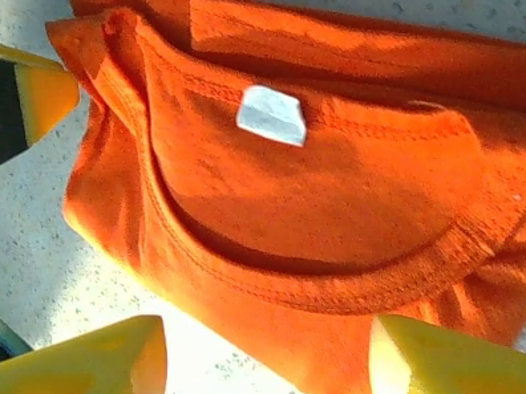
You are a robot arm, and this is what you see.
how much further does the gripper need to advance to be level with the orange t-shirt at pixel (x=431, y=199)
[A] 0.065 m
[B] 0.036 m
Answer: A
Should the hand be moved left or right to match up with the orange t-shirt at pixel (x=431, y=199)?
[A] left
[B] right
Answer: B
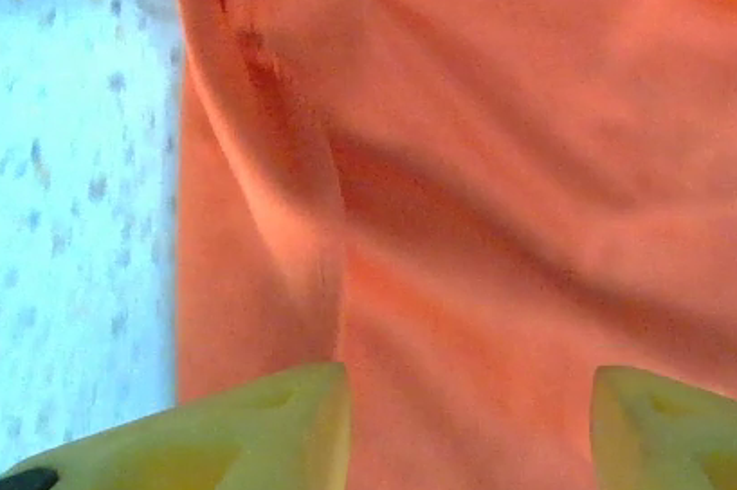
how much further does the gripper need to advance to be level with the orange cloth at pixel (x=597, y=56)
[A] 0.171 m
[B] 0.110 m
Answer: B
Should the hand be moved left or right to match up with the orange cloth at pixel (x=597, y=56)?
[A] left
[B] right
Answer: B
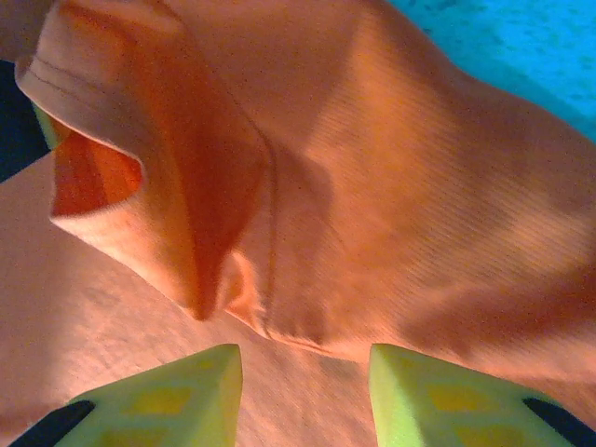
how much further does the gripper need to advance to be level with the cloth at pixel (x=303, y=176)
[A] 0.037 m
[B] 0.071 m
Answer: B
